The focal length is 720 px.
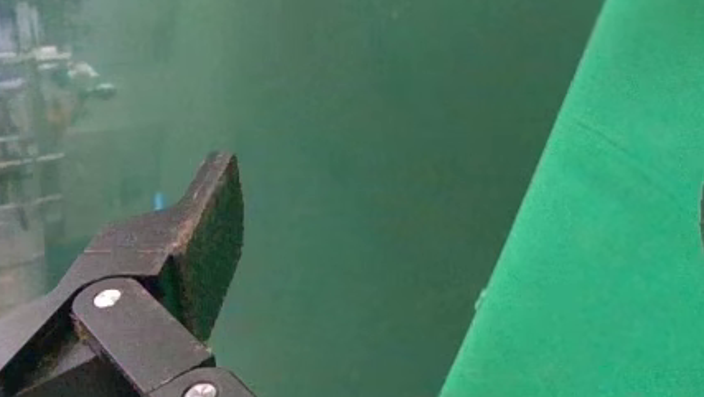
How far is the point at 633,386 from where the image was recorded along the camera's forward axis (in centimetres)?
34.3

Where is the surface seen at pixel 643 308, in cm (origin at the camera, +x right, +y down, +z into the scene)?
(13.7, 5.2, 32.8)

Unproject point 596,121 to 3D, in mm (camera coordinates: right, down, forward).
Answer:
(114, -36, 324)

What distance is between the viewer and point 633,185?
1.035ft

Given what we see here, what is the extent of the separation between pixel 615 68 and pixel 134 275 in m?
0.254

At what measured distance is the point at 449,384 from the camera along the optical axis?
47.3 centimetres

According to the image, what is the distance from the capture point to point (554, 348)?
1.262ft

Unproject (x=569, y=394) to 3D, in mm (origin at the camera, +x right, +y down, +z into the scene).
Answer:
(117, 105, 383)

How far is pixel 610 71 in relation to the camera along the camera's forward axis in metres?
0.310

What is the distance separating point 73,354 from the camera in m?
0.107

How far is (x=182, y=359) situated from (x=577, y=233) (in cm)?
28.7

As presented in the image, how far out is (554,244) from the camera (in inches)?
14.43

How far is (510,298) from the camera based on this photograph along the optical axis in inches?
15.94

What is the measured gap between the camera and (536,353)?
39.7cm
